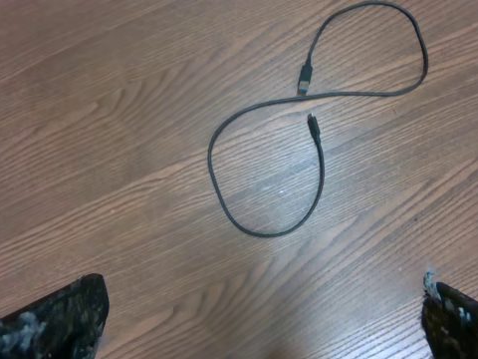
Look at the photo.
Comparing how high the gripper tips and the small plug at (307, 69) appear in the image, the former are lower.
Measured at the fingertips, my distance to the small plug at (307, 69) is 38.4 cm.
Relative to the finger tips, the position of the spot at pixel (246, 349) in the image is lower.
